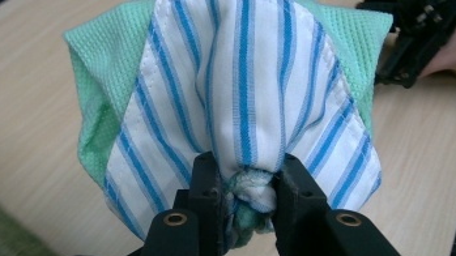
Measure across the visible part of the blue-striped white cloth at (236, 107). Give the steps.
Physical size: about 8.7 cm
Edge pixels: (122, 123), (349, 92)
Size in the image = sqrt((349 - 122)^2 + (123 - 92)^2) = 229 px
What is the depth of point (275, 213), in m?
0.091
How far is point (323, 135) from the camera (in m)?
0.106
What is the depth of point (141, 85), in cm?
10.7
